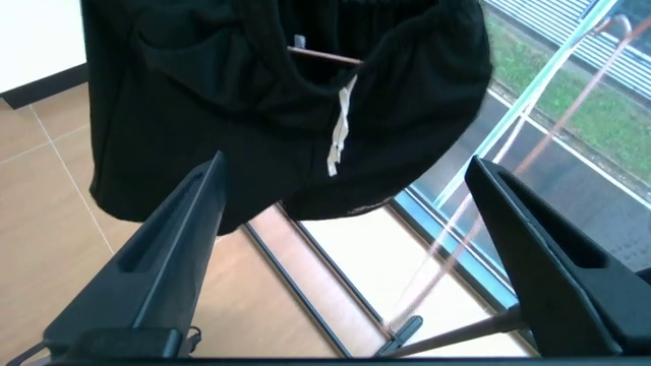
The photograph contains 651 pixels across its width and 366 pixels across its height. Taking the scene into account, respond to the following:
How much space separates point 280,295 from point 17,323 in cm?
84.5

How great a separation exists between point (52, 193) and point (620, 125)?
1.804 meters

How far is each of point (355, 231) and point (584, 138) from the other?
29.41 inches

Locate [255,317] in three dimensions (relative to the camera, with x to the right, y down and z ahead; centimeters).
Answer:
(-22.3, 44.2, 108.3)

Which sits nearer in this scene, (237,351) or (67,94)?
(237,351)

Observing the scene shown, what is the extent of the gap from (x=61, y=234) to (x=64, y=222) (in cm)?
4.8

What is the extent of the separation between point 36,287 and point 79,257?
5.88 inches

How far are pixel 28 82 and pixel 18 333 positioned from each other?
1.087m

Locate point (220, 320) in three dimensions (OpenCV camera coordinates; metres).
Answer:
(-0.337, 0.448, 1.071)

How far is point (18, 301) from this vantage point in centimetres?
107.7

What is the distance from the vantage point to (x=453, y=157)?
1151mm

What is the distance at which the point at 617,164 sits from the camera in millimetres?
743

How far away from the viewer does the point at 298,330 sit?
3.531 feet

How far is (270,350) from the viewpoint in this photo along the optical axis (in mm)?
1042

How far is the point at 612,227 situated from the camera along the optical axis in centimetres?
83.3

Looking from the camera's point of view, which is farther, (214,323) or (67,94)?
(67,94)

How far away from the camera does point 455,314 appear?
3.726ft

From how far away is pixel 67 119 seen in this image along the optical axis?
1.477m

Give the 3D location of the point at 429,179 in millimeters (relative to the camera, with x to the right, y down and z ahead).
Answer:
(420, -19, 1293)

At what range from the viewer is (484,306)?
3.789ft
